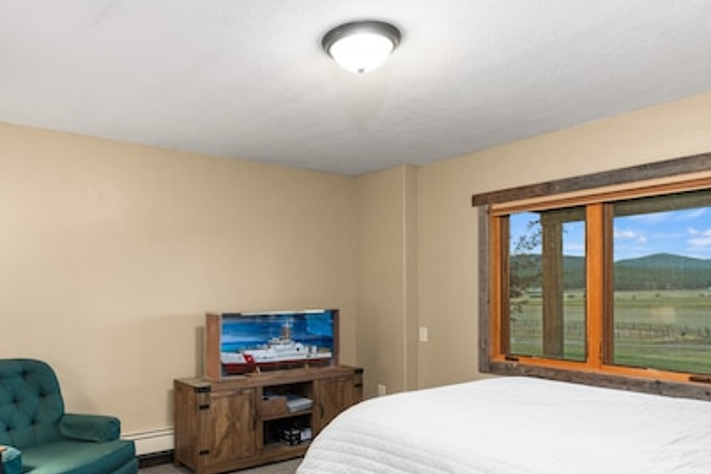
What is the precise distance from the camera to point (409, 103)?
3.47 meters

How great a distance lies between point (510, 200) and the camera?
14.5ft

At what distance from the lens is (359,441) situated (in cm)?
256

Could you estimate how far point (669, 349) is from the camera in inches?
148

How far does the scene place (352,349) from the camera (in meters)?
5.35

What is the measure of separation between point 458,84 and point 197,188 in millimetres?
2248

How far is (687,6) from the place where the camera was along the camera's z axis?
98.3 inches

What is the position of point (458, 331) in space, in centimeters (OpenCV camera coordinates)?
(83, 80, 468)

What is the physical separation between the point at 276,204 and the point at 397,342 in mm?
1643

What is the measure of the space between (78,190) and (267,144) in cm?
144

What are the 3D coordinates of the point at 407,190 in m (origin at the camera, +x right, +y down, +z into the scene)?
(0.43, -0.40, 5.04)

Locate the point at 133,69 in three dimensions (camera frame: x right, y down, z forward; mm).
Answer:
(-1142, -855, 2759)

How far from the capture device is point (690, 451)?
2167 millimetres

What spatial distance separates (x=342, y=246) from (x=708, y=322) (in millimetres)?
2877

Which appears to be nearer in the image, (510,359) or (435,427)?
(435,427)

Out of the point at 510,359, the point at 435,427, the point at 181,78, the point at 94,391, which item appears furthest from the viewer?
the point at 510,359

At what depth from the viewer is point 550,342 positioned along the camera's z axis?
14.2 ft

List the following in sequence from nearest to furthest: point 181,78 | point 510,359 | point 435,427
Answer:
1. point 435,427
2. point 181,78
3. point 510,359

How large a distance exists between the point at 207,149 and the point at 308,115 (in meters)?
1.11

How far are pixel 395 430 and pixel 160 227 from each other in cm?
259

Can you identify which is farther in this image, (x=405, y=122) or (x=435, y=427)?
(x=405, y=122)

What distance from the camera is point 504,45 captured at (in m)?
2.75

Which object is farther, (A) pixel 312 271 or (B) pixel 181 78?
(A) pixel 312 271
